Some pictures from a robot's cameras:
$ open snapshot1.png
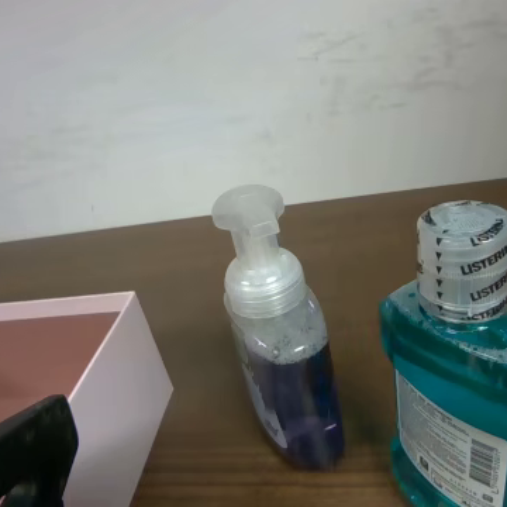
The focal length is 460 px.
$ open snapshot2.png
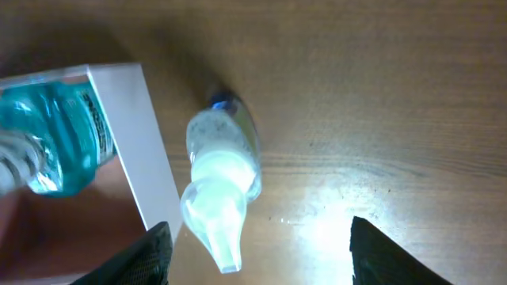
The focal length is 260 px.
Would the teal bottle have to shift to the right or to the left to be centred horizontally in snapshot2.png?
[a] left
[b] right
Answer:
b
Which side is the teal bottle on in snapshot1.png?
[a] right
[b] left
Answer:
a
